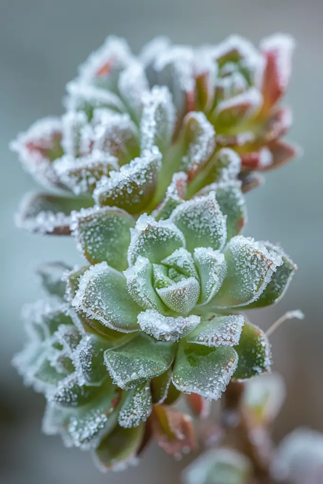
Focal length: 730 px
[INFO] breadth of the fleshy leaf at (48, 212): 0.8 cm
[INFO] viewer distance to the pink-tinged leaf at (276, 67): 14.6 cm
[INFO] approx. length of the pink-tinged leaf at (276, 67): 1.5 cm
